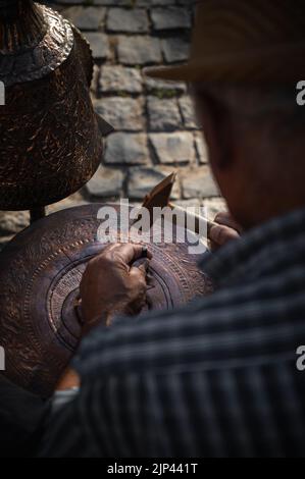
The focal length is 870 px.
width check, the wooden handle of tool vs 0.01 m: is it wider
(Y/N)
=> Y
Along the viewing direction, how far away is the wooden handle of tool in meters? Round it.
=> 1.3 m
